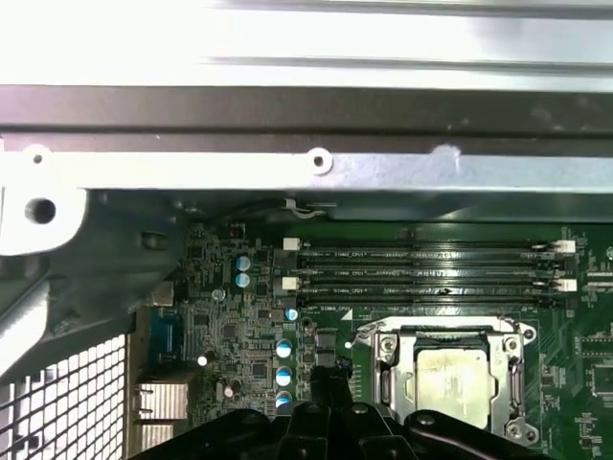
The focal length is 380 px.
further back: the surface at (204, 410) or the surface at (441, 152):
the surface at (204, 410)
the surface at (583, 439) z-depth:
213 millimeters
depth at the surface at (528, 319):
217 millimeters
